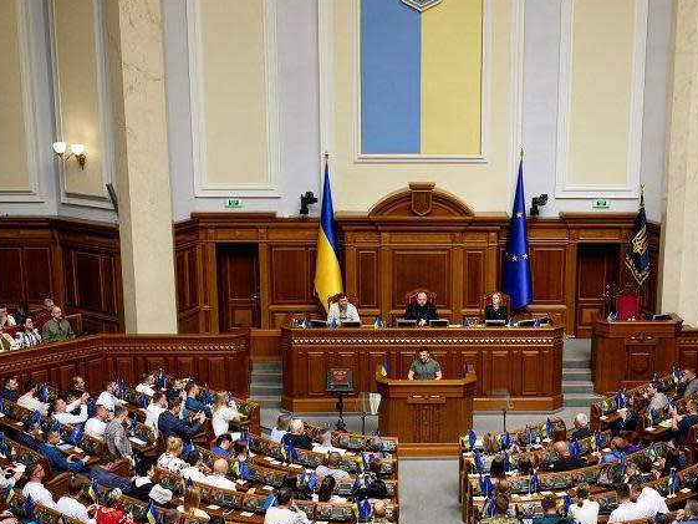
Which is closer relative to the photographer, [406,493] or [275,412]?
[406,493]

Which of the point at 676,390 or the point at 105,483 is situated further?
the point at 676,390

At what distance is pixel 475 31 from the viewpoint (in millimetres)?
19322

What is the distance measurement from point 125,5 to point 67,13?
165 centimetres

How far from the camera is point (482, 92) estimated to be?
19444 mm

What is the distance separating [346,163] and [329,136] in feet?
1.99

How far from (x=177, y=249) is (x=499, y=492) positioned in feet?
32.0

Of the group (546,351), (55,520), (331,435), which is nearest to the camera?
(55,520)

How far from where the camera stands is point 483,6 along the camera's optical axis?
63.0 feet

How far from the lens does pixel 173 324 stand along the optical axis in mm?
18679

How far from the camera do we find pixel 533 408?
1692 cm

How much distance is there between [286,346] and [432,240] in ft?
12.7

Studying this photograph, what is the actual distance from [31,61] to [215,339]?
6.53m

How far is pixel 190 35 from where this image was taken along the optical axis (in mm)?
19092

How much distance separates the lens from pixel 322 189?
19.5m

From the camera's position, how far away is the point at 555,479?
39.0 ft

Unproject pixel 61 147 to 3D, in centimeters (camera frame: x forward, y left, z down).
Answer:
(1921, 518, -206)

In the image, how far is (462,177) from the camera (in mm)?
19688

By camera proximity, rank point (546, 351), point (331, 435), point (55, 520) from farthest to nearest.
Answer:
point (546, 351), point (331, 435), point (55, 520)

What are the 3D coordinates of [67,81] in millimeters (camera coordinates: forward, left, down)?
(19260, 5065, -3250)

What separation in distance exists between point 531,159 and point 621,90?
2.11 m

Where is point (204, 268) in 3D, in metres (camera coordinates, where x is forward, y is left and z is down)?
(19.61, 2.69, 0.13)

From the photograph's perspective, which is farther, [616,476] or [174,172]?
[174,172]
